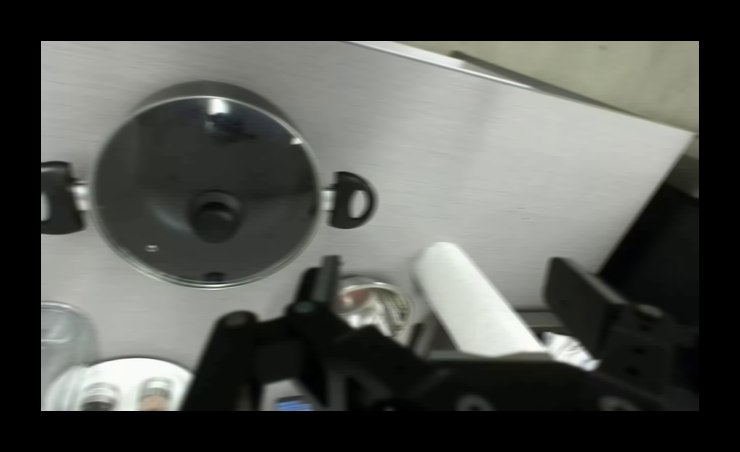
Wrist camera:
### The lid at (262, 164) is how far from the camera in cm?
43.2

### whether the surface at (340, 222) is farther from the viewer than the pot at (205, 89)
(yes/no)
Yes.

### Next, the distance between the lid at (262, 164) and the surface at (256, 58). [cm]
14.1

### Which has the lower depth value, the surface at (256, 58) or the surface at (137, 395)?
surface at (256, 58)

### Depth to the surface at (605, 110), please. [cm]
65.3

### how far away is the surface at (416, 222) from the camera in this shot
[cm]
67.1

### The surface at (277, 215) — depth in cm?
47.1

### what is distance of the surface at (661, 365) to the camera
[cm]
8.6

